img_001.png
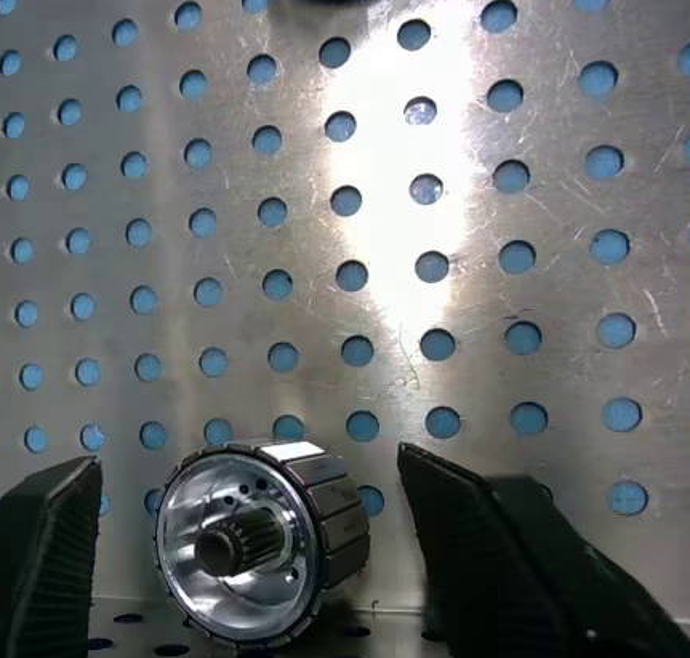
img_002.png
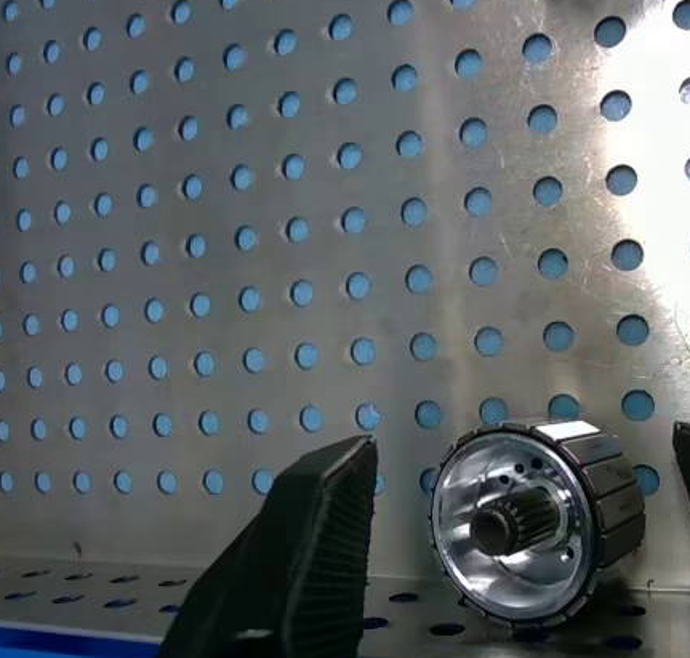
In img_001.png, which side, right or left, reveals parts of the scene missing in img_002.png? right
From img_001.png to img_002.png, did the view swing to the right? no
